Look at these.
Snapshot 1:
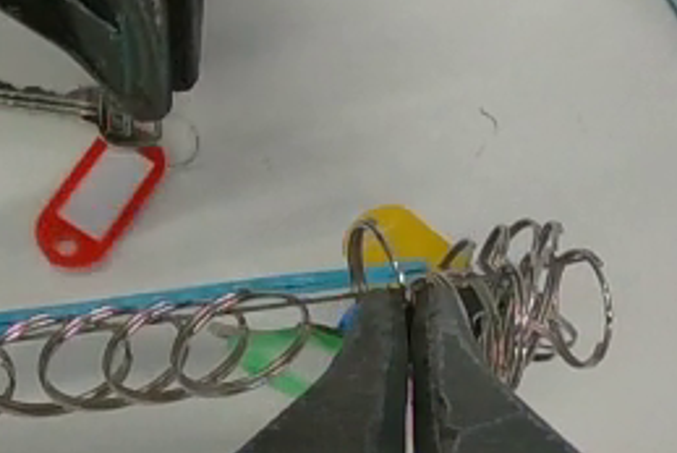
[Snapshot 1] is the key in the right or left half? Left
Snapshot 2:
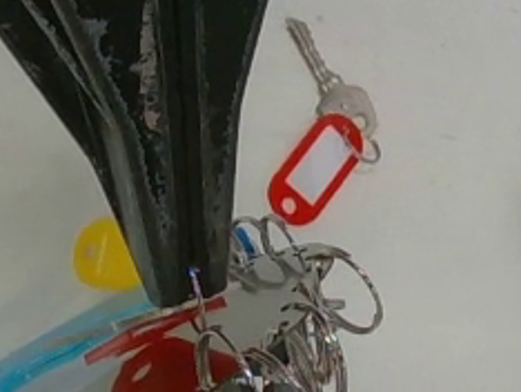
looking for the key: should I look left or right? Right
